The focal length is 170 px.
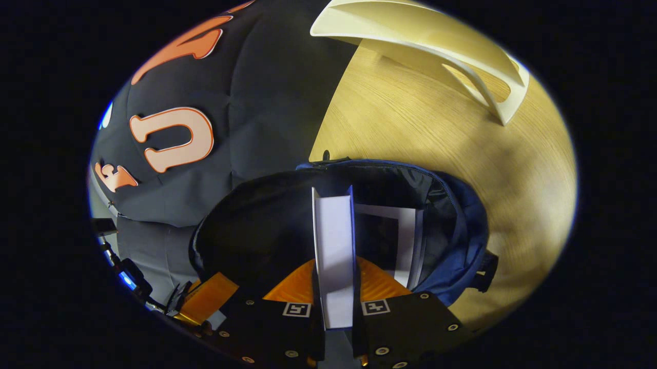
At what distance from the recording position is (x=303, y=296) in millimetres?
75

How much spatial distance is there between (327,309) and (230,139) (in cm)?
57.1

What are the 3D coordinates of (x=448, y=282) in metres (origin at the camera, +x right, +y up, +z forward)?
(0.144, -0.129, 0.128)

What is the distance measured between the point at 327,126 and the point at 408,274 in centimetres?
52.1

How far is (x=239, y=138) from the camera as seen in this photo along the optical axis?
1.520 feet

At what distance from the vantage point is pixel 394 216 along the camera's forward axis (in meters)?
0.191

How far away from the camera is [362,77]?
1.045 feet

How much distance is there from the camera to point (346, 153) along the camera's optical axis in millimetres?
419

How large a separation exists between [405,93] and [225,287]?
0.368 meters

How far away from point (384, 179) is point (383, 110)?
17.0 centimetres

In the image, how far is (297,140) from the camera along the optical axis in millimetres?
593

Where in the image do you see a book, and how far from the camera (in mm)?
(333,246), 111 mm

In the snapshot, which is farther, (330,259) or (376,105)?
(376,105)

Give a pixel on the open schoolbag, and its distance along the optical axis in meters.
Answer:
[451, 230], 0.140 meters

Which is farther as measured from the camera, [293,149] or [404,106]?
[293,149]

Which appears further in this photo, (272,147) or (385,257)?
(272,147)

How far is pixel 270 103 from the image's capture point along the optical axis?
40.8 cm

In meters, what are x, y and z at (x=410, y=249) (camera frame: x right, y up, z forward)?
(0.094, -0.081, 0.164)

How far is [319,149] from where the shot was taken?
598 millimetres
